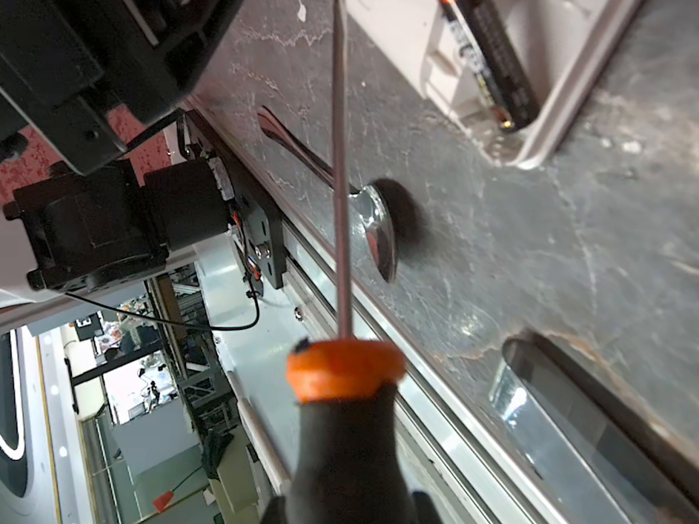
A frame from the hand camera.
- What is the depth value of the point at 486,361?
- about 7.2 inches
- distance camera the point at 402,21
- about 5.2 inches
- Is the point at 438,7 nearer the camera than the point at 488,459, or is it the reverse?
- the point at 438,7
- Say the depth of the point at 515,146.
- about 4.9 inches
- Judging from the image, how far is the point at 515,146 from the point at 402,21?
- about 1.7 inches
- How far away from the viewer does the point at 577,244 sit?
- about 5.1 inches
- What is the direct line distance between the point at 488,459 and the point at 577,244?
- about 4.3 inches
